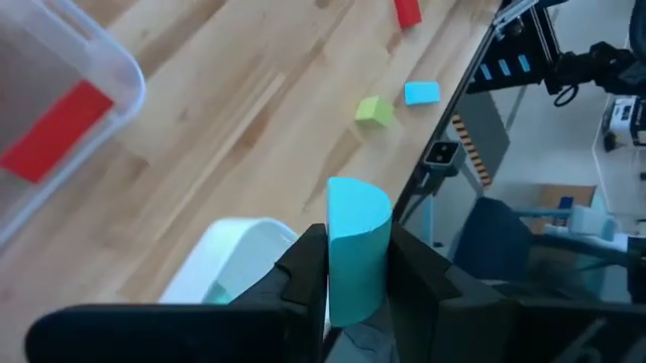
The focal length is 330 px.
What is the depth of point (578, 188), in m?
2.79
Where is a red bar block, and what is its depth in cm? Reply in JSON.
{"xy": [407, 15], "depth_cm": 44.1}
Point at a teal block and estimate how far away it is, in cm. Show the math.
Position in the image: (359, 213)
Opposite edges: (359, 180), (359, 321)
Size in pixels = 321 - 180 = 141 px
True size ≈ 4.5 cm
Depth = focal length × true size / size in pixels = 330 × 4.5 / 141 = 10.5 cm
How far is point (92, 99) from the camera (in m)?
0.23
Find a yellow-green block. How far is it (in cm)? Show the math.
Position in the image: (375, 111)
Opposite edges: (358, 107), (392, 113)
Size in pixels = √((392 - 358)² + (113 - 107)²) = 35 px
True size ≈ 4.1 cm
Depth = focal length × true size / size in pixels = 330 × 4.1 / 35 = 38.7 cm
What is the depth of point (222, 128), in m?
0.30
